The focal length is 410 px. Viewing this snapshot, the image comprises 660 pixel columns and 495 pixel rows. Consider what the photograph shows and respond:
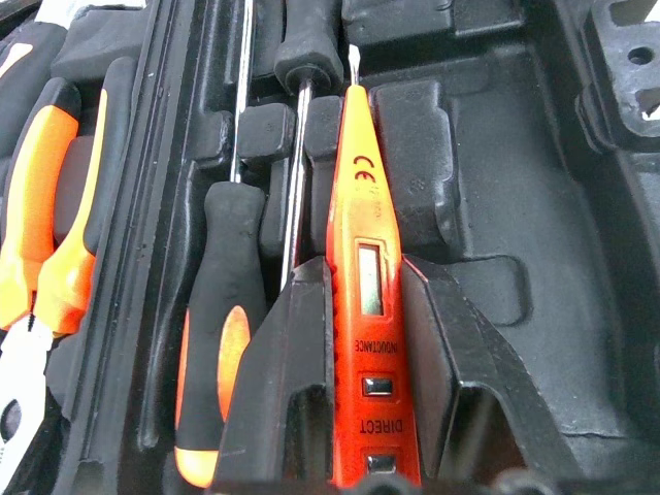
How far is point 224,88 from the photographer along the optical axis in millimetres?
145

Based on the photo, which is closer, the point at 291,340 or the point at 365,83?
the point at 291,340

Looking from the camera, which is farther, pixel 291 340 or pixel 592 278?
pixel 592 278

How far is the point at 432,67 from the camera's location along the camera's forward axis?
0.14 metres

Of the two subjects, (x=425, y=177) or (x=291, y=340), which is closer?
(x=291, y=340)

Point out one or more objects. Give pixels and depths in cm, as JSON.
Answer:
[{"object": "slim orange screwdriver", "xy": [370, 258], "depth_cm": 9.1}]

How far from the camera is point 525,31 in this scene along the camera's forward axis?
124mm

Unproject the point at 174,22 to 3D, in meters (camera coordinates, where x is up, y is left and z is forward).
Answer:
(0.084, 0.058, 0.150)

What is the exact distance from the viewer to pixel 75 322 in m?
0.12

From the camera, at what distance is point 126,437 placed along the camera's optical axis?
10.2 centimetres

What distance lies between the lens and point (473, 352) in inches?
2.55

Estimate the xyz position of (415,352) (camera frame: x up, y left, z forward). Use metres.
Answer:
(-0.020, -0.016, 0.078)

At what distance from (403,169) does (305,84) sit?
4.8 centimetres

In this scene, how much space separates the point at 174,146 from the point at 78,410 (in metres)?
0.08

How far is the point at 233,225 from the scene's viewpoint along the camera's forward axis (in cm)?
11.8

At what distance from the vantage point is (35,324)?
4.97 inches

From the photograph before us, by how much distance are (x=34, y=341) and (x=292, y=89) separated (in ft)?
0.37

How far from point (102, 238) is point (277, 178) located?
56mm
